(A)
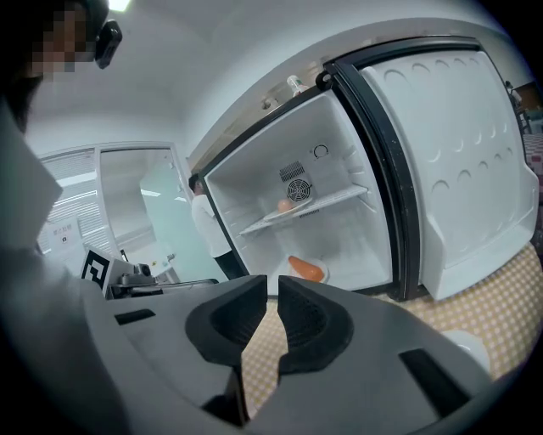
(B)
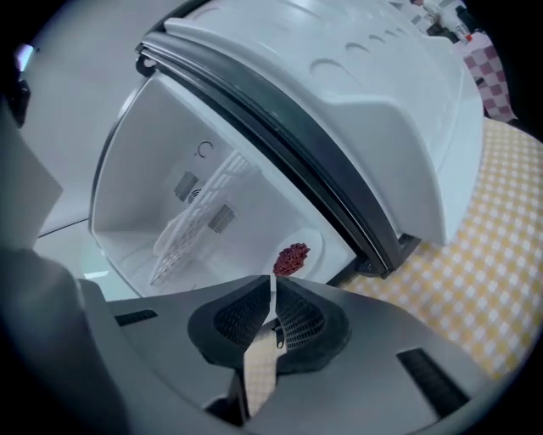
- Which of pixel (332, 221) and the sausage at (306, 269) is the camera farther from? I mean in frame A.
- Pixel (332, 221)
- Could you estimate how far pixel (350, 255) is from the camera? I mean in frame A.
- 37.2cm
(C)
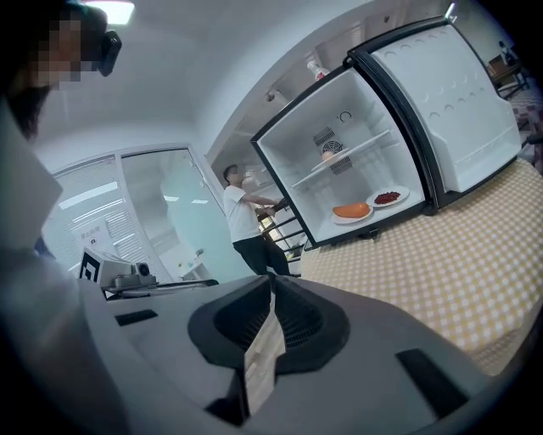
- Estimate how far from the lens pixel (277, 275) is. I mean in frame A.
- 44.9cm
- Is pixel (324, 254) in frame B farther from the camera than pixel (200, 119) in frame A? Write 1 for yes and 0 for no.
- 0
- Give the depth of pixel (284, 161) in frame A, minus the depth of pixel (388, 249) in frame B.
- 34.5cm
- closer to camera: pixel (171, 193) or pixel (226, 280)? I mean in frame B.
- Pixel (171, 193)
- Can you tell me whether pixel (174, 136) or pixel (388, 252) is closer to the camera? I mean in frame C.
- Pixel (388, 252)
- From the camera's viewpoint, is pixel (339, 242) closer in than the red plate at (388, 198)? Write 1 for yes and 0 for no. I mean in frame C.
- 0
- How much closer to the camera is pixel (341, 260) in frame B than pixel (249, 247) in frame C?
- 109.2cm
